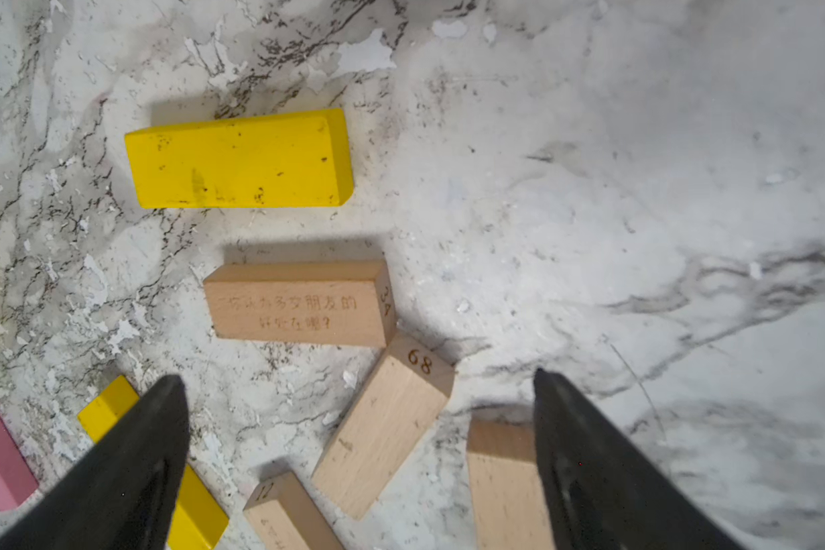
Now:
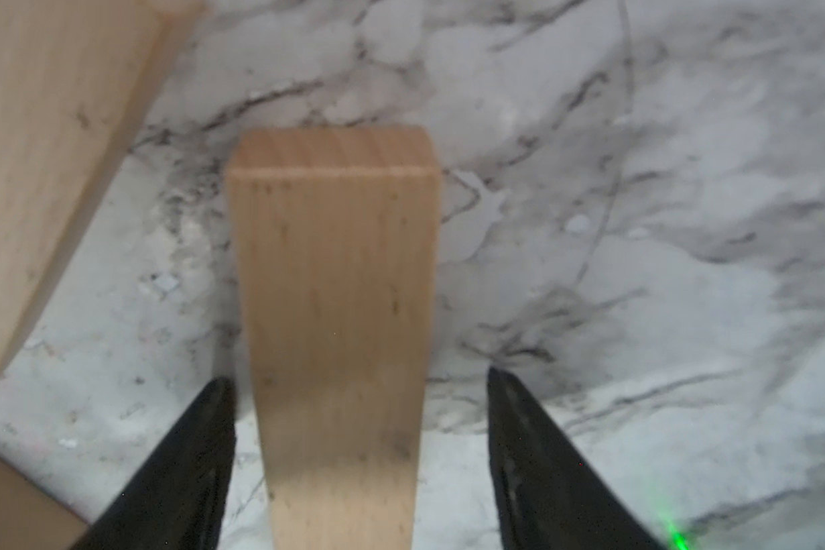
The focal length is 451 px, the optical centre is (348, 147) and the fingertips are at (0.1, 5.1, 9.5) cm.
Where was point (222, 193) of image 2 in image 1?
[460, 443]
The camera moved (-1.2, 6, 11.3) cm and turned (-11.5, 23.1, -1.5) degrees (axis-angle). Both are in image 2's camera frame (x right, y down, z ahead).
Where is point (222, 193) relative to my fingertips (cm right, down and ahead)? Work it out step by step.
In image 1: (460, 443)
Lens distortion: small, but non-square pixels can throw off triangulation
Depth ≈ 7.6 cm
Right of the camera = (x - centre x) · depth / focal length = (222 - 348) · 7.6 / 451 = -2.1 cm
Down from the camera = (y - centre y) · depth / focal length = (193 - 147) · 7.6 / 451 = 0.8 cm
Offset = (right, down, depth) - fingertips = (-2.1, 0.8, 7.6) - (0.1, 5.1, 9.5) = (-2.2, -4.3, -1.9) cm
If I closed now, would that point be between the fingertips? no
